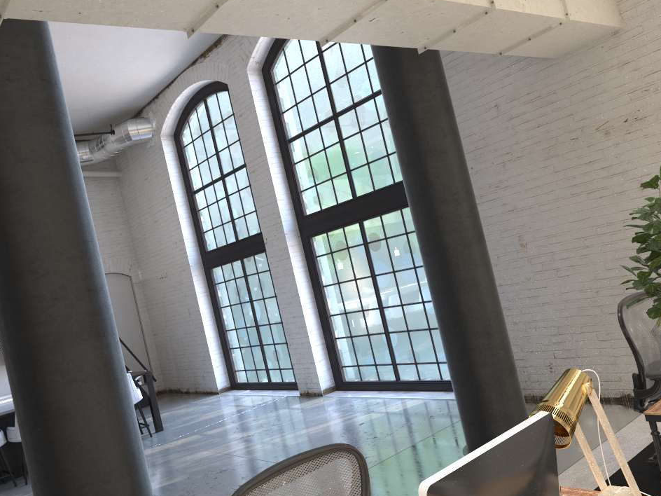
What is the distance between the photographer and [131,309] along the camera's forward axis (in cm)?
1269

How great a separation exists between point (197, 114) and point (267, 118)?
2.28m

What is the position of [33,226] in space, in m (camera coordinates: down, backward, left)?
(-0.10, -2.85, 1.37)

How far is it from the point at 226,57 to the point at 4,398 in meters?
6.49

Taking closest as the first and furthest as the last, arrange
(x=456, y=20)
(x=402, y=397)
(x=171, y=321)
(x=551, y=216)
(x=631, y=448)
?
1. (x=456, y=20)
2. (x=631, y=448)
3. (x=551, y=216)
4. (x=402, y=397)
5. (x=171, y=321)

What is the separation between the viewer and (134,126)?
36.7 feet

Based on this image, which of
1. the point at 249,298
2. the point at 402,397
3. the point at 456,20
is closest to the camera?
the point at 456,20

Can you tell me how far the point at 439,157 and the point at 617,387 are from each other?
2.59m

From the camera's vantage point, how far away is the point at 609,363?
17.8ft

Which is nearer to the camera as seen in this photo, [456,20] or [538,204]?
[456,20]

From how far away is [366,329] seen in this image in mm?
8213

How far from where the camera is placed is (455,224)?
4.79 m

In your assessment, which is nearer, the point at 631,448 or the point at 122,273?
the point at 631,448

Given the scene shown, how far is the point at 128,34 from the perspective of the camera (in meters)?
8.41

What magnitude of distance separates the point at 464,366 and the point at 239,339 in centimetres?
657

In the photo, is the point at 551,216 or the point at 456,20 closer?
the point at 456,20

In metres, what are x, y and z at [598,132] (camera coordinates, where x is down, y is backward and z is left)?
(-0.96, -5.19, -2.22)

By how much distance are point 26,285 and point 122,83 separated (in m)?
8.08

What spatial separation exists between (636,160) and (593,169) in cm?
36

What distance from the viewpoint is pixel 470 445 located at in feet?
16.1

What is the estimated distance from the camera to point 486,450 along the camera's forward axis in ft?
4.53

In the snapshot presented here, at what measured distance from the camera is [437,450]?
206 inches

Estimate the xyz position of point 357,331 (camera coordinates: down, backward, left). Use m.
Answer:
(1.13, -8.38, -0.36)
